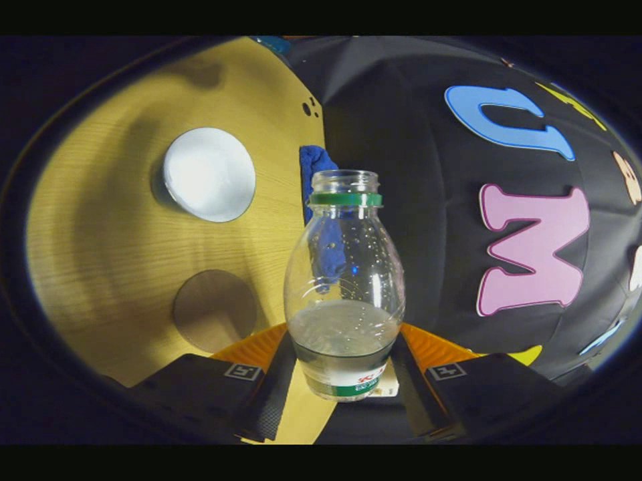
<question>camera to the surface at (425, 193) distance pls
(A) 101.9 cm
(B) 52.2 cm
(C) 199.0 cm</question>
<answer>B</answer>
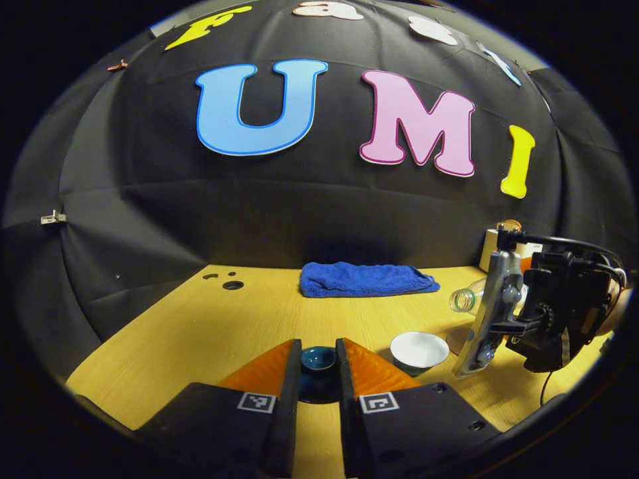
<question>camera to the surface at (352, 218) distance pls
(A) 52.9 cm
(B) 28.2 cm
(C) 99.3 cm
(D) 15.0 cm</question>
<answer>A</answer>
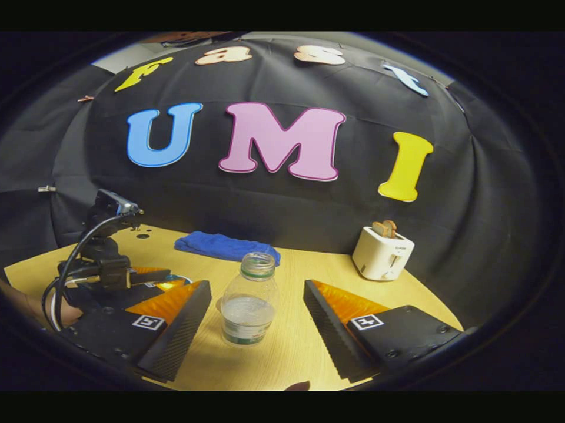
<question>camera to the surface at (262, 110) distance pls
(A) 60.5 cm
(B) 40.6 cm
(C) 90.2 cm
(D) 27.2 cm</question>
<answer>A</answer>
